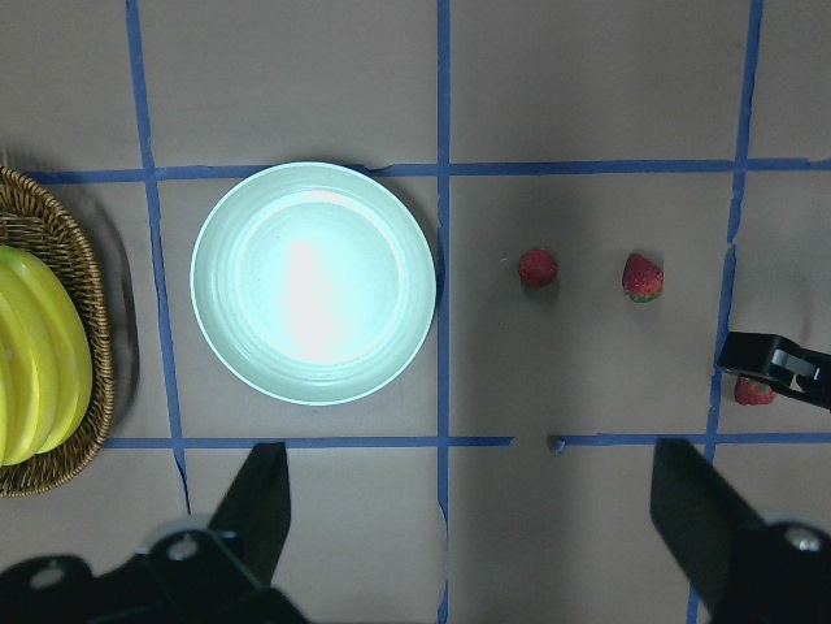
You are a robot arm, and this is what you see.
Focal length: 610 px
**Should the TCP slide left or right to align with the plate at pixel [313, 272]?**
Left.

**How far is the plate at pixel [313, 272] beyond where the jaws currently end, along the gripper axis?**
34.4 cm.

